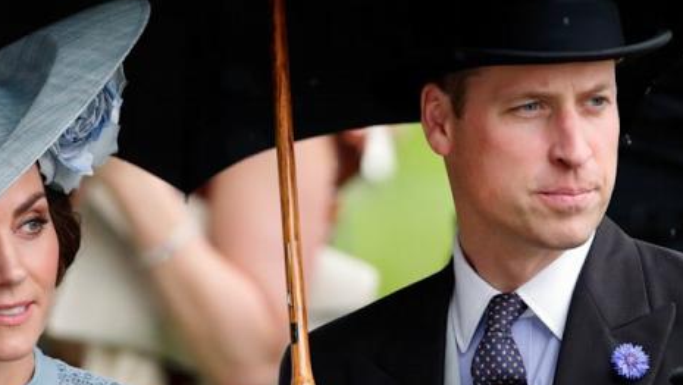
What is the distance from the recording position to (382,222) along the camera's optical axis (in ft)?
29.0

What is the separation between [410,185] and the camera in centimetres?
874

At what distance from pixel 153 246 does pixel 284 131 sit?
2.88ft

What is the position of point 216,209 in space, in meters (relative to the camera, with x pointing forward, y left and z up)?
(9.01, 0.24, -0.03)

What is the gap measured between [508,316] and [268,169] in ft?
2.75

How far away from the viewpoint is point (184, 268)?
9.22 m

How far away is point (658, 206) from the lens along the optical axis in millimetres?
8472

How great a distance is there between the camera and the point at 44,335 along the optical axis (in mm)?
8872

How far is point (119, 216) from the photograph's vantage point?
29.9ft

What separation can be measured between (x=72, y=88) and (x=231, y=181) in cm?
74

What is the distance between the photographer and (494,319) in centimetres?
828

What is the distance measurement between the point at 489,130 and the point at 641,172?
44 centimetres

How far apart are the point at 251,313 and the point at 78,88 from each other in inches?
37.1

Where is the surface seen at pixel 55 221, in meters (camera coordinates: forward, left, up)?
(8.33, 0.52, -0.05)

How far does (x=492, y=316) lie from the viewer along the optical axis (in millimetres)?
8284

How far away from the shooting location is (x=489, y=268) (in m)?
8.31

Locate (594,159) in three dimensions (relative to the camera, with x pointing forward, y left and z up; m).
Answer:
(8.12, -0.44, 0.06)

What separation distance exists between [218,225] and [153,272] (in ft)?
0.75
